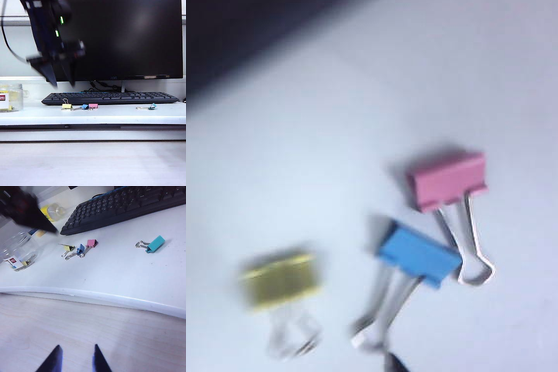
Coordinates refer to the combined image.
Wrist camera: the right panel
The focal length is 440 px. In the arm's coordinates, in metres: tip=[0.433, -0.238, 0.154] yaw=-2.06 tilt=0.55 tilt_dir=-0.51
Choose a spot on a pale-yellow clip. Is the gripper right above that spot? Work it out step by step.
Pale-yellow clip: at (279, 280)
Spot straight below the gripper: (279, 305)
Offset right in the picture: about 0.000 m
Offset up in the picture: about 0.009 m
Picture right, in the arm's axes = (cos(yaw), sin(yaw)) = (cos(-2.06), sin(-2.06)) = (-0.470, -0.883)
Picture up, in the arm's axes = (-sin(yaw), cos(yaw)) = (0.883, -0.470)
Move = offset right * picture right + offset up * picture up = 0.000 * (-0.470, -0.883) + 0.009 * (0.883, -0.470) = (0.008, -0.004) m
Target = tip + move = (0.433, -0.238) + (0.008, -0.004) = (0.441, -0.242) m
Length of the move = sqrt(0.008^2 + (-0.004)^2) = 0.009 m
Lined up (within 0.02 m)? 0.009 < 0.02, so yes
